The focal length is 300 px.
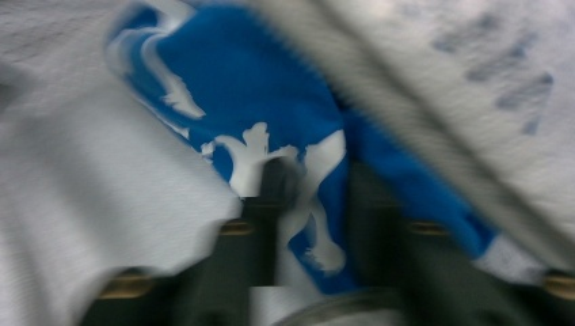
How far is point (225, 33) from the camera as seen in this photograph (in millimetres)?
95

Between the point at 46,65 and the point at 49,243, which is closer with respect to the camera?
the point at 49,243

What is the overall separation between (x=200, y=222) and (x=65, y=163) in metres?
0.071

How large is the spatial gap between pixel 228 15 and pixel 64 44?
135mm

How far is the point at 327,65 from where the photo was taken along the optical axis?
87 millimetres

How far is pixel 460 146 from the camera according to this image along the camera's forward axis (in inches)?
3.41

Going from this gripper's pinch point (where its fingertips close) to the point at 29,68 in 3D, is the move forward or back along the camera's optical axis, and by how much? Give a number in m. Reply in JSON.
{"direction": "forward", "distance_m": 0.047}

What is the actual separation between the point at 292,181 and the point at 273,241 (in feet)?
0.073

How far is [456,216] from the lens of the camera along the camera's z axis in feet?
0.285

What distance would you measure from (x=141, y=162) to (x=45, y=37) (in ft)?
0.377

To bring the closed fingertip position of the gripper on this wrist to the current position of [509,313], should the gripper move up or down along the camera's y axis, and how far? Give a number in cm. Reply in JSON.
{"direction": "down", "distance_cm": 2.0}

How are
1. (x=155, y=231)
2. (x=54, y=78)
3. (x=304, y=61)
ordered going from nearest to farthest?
(x=304, y=61), (x=155, y=231), (x=54, y=78)

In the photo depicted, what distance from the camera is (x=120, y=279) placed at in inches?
2.42

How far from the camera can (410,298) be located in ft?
0.210

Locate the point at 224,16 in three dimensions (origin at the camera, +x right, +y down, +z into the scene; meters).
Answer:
(-0.020, -0.047, 0.094)

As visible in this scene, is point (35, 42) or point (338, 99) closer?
point (338, 99)

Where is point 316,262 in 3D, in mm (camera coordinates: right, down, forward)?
(10, 33, 96)

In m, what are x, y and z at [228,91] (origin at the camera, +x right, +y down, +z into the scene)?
(-0.021, -0.025, 0.104)

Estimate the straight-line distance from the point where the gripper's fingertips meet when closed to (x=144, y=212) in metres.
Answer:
0.066

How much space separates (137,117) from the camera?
0.140 m

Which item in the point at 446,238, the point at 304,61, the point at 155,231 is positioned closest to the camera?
the point at 446,238

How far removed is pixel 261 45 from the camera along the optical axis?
93 mm

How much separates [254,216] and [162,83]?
74 mm

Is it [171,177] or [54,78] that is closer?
[171,177]

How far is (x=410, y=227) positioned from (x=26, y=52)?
0.214 metres

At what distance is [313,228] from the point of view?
94 mm

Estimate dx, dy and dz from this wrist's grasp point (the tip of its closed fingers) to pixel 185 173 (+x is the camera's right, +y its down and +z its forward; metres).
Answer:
(-0.052, -0.002, 0.013)
